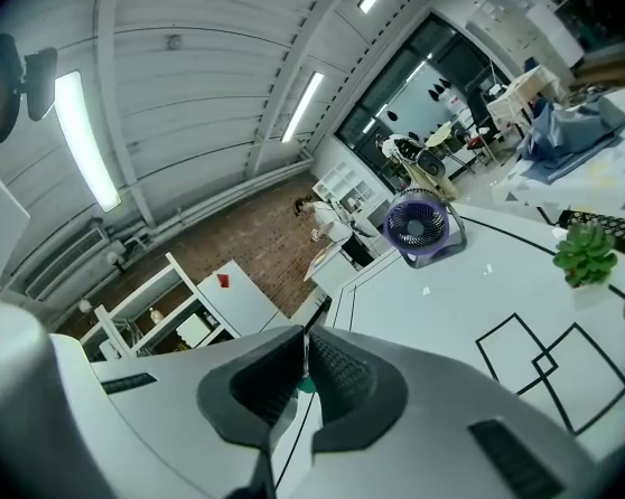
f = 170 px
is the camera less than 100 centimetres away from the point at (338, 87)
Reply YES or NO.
NO
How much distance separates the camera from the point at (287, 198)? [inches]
135 inches
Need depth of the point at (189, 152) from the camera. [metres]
1.65 metres
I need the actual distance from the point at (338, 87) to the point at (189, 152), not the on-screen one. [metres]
3.01 metres
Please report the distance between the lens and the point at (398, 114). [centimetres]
266 centimetres
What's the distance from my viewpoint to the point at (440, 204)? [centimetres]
31 centimetres
